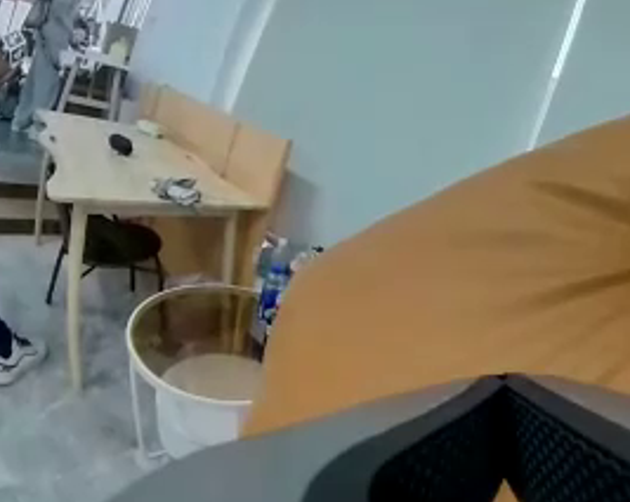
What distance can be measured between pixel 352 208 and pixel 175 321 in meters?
0.958

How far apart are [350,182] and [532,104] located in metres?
0.825

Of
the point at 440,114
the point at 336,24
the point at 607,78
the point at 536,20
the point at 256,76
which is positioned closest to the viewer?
the point at 607,78

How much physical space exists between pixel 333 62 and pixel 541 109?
1029 mm

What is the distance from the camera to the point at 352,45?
1506 mm

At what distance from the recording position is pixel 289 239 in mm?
1835

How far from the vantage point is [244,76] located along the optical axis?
6.857 ft

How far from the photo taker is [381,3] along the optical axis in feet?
4.560

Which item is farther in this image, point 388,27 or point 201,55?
point 201,55

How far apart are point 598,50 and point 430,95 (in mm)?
639

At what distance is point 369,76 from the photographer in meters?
1.443

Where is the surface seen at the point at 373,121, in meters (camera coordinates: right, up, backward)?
(0.216, 0.535, -1.436)

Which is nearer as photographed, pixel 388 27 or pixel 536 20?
pixel 536 20

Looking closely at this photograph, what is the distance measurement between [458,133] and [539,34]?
0.459 m

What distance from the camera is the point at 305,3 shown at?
1749 mm

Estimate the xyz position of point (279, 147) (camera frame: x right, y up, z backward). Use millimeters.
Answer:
(-162, 426, -1551)

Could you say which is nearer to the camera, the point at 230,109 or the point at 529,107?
the point at 529,107

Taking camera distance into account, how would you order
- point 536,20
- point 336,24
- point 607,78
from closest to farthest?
1. point 607,78
2. point 536,20
3. point 336,24

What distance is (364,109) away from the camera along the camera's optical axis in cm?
146.8

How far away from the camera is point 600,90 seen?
2.446ft

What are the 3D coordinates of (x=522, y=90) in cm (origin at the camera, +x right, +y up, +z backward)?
(64.1, 54.0, -95.9)

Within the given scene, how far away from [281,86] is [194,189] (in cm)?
84.3

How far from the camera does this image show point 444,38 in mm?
1169
